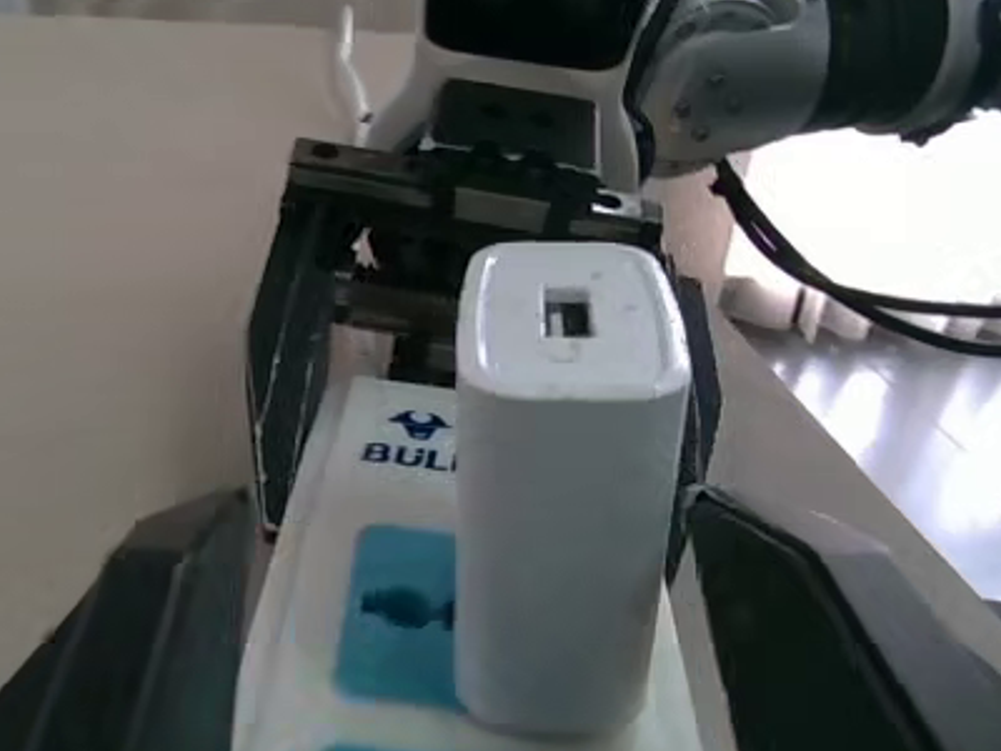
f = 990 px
What's the overall length of the white charger? No need to be exact.

2 inches.

Let me know the depth of the white charger. No need to be exact.

4 inches.

Does the width of the white charger exceed 0.3 inches? Yes or no?

Yes.

